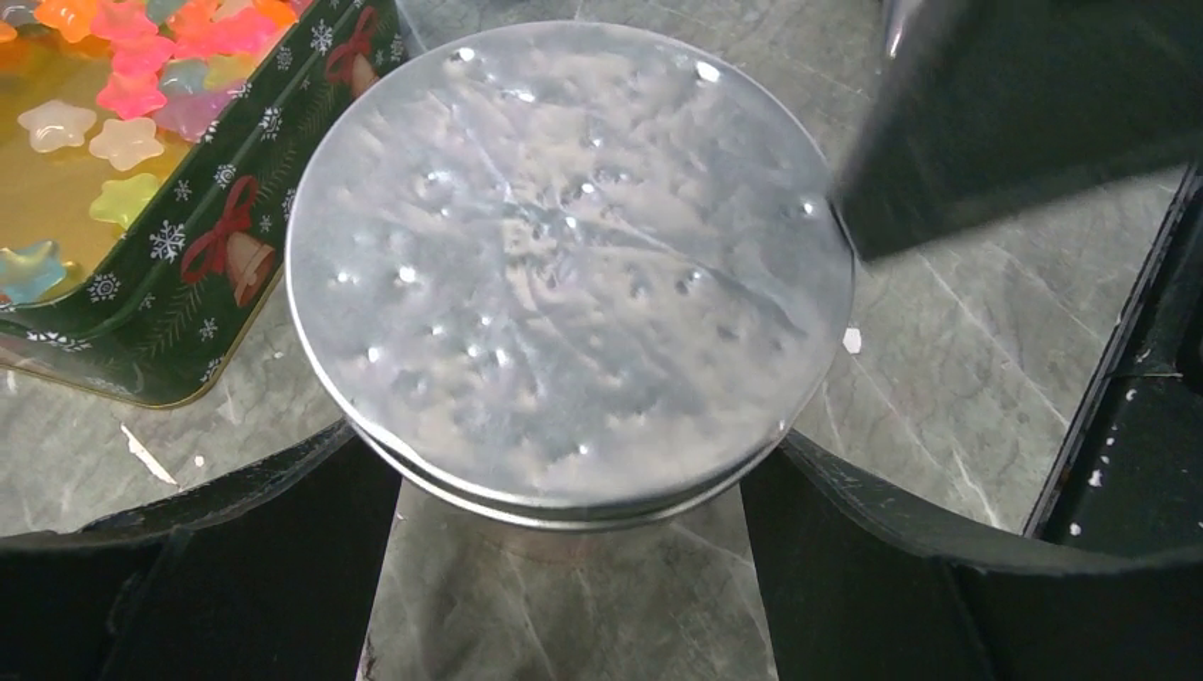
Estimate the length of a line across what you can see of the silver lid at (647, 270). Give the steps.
Real size ≈ 8.0 cm
Edge pixels: (287, 270), (851, 270)
Size in the image = 851 − 287 = 564 px
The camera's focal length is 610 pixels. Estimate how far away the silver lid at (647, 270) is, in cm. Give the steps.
Depth = focal length × real size ÷ size in the image = 610 × 8.0 ÷ 564 = 8.7 cm
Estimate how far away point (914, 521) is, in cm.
7.9
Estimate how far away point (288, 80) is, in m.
0.177
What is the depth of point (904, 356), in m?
0.206
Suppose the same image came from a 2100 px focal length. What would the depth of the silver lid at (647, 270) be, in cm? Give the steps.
Depth = focal length × real size ÷ size in the image = 2100 × 8.0 ÷ 564 = 29.8 cm
